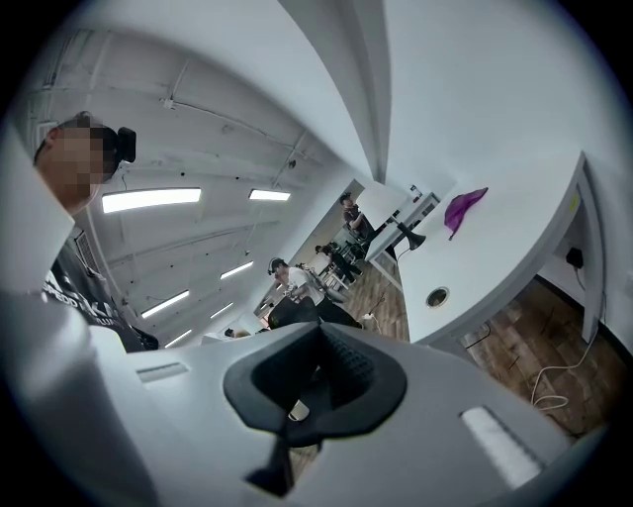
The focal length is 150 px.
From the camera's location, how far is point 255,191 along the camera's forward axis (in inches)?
96.12

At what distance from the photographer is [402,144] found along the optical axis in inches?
34.07

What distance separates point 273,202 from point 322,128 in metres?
2.82

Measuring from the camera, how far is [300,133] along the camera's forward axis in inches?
95.43

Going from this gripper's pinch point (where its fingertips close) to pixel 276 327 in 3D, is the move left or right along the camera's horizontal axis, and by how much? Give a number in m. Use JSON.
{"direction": "left", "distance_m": 0.353}

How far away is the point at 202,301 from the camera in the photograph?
4646mm

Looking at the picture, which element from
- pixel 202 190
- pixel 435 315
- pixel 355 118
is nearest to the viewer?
pixel 435 315

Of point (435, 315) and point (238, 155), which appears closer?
point (435, 315)

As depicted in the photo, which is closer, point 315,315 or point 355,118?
point 355,118

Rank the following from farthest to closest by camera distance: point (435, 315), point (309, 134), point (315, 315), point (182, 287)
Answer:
point (182, 287)
point (309, 134)
point (315, 315)
point (435, 315)

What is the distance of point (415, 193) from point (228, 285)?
21.287 ft

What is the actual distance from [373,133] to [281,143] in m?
1.89

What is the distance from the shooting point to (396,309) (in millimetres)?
1658

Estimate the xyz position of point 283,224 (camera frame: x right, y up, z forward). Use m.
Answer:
(-1.206, 0.834, 4.759)

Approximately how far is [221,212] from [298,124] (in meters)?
2.34

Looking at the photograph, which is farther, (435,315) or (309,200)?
(309,200)

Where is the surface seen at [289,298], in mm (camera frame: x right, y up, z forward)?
(-240, -377, 1111)

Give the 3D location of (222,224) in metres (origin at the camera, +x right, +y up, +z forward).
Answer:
(-2.276, 0.591, 3.075)

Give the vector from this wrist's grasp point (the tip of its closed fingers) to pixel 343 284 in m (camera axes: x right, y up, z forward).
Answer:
(0.705, -0.989, 4.257)

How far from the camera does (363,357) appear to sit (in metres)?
0.07

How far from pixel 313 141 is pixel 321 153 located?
65.3 centimetres

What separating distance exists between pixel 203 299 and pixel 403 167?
6.80m

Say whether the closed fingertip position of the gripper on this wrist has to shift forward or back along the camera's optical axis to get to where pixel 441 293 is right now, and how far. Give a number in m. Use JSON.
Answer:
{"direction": "forward", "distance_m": 0.185}

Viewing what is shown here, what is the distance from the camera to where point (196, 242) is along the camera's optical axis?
8.894ft

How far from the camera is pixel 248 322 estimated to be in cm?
454.5

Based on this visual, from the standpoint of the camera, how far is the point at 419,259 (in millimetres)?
516

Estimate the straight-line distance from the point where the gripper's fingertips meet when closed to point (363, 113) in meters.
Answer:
1.10
